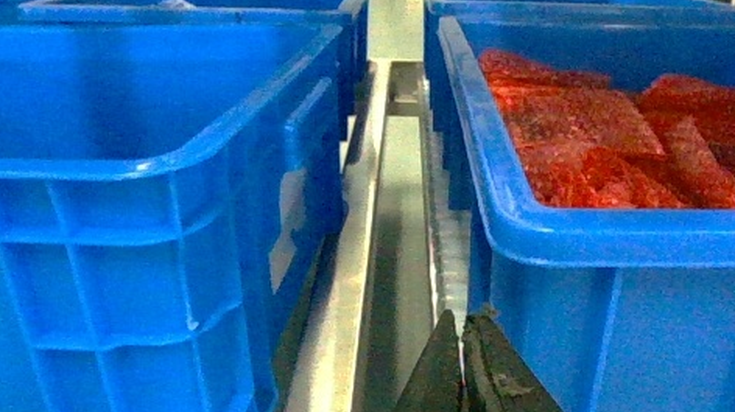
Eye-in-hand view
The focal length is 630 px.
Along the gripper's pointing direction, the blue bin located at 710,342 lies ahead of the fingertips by 10.3 centimetres.
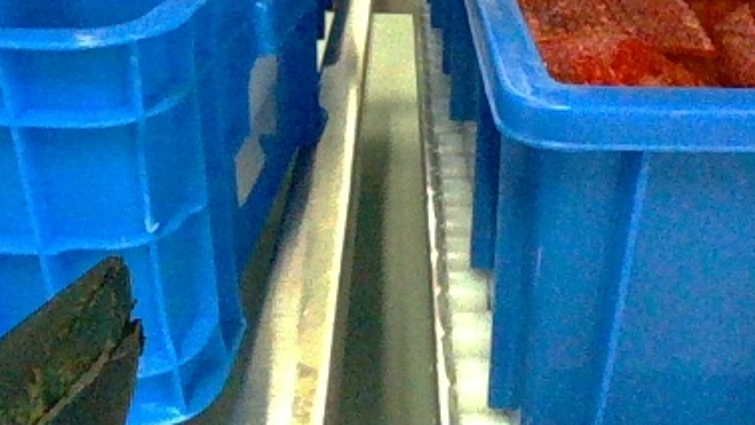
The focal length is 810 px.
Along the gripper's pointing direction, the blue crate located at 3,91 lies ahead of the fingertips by 14.1 centimetres.
